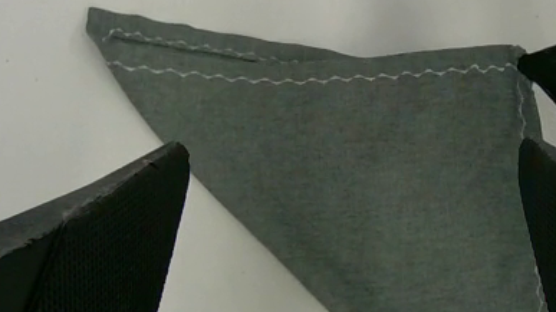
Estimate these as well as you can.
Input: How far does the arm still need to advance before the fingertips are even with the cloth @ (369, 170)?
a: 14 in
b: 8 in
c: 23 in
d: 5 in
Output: b
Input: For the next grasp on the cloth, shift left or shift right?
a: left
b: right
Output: b
